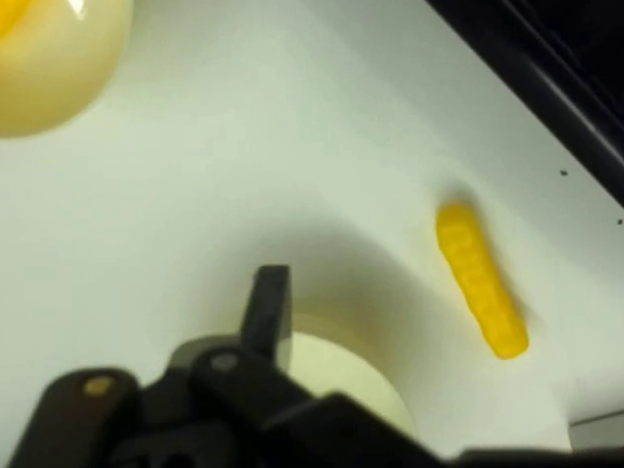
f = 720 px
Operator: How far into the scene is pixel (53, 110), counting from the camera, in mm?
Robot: 194 mm from the camera.
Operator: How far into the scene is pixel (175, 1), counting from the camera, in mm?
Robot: 206 mm from the camera.
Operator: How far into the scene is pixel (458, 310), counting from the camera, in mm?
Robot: 236 mm from the camera.
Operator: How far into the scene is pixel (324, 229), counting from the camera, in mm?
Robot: 230 mm from the camera.
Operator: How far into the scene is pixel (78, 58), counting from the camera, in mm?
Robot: 200 mm from the camera.
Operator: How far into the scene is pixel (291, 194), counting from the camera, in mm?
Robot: 227 mm from the camera.
